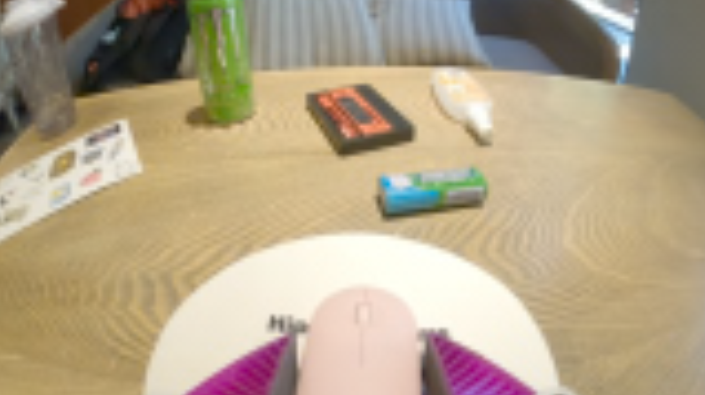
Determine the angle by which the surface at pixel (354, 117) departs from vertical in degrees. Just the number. 89
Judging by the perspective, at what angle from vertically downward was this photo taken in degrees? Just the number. 50
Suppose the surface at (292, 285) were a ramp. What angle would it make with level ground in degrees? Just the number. 1
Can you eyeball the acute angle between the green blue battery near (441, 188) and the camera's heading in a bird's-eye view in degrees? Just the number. 84
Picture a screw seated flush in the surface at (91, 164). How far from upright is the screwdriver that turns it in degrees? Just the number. 0
